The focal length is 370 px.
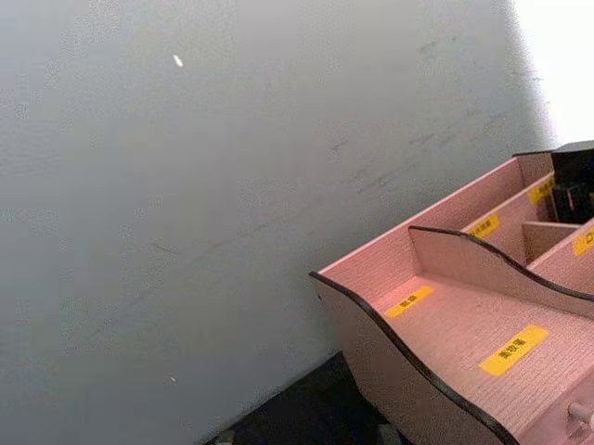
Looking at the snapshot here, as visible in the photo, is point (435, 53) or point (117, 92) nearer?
point (117, 92)

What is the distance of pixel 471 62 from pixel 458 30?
40 millimetres

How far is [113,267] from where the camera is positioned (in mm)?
346

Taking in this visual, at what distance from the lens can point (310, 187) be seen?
0.394 m

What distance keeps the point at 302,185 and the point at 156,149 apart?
148mm

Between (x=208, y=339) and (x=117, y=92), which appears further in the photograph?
(x=208, y=339)

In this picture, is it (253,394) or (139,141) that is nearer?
(139,141)

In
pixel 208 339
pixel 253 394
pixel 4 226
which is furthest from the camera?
pixel 253 394

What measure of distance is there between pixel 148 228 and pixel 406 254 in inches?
9.82

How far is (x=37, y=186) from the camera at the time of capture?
312 mm

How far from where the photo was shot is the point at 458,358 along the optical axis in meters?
0.259

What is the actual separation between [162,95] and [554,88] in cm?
48.2

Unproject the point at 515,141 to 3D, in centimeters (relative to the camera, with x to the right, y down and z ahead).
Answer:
(28.1, -9.8, 47.0)

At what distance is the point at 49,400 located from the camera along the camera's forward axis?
35.4 centimetres

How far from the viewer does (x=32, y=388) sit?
346 millimetres

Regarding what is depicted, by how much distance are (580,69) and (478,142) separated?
0.599 feet

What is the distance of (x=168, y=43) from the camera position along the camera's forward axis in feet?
1.051

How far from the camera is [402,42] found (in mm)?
392

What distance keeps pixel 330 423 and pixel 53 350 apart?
0.906 feet

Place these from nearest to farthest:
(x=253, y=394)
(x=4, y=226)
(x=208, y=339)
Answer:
(x=4, y=226) < (x=208, y=339) < (x=253, y=394)

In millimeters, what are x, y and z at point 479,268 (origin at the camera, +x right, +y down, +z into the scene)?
(149, 42, 300)

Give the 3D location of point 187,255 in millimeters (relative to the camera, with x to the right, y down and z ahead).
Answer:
(-112, 39, 367)

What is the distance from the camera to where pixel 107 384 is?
1.209 feet
